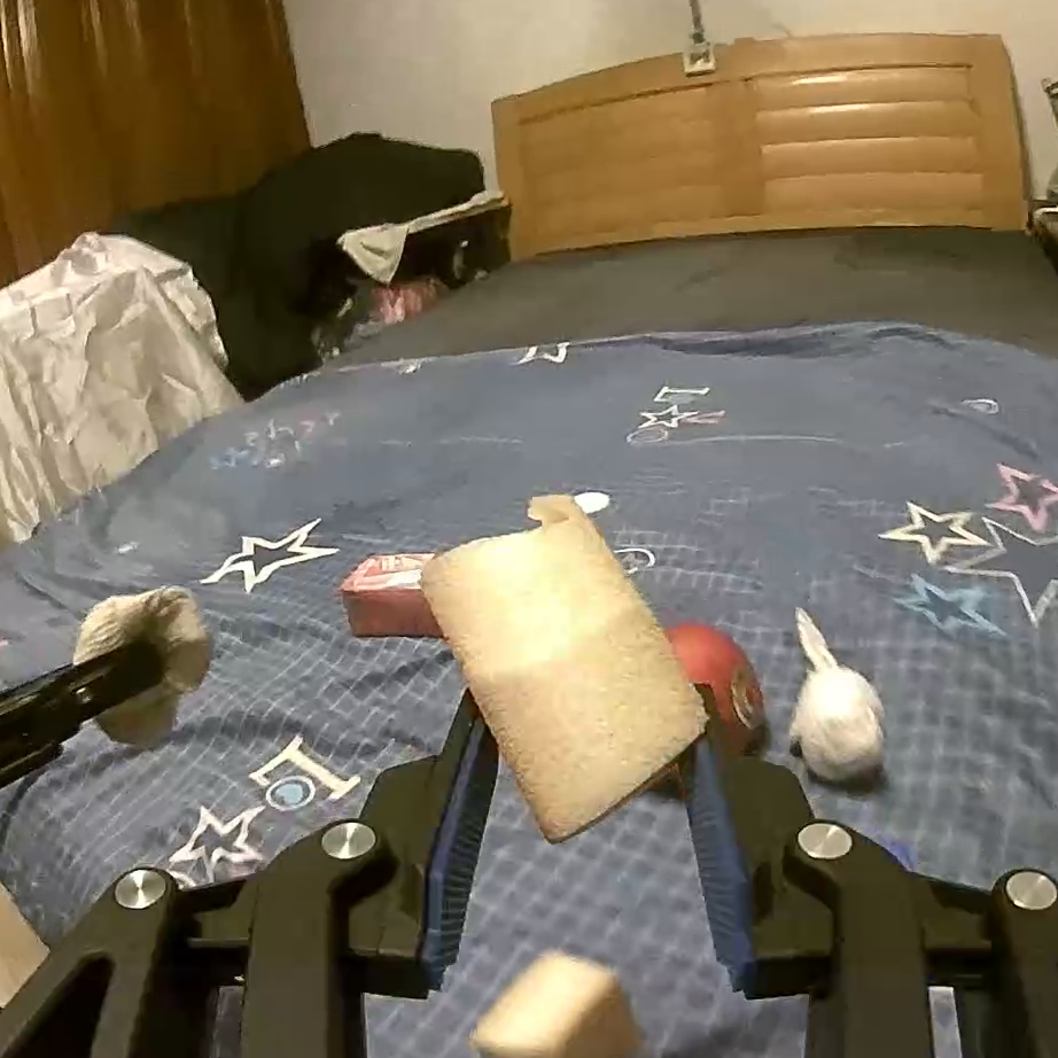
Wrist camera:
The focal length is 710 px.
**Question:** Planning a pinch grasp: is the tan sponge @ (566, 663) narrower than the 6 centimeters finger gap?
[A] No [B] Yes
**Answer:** B

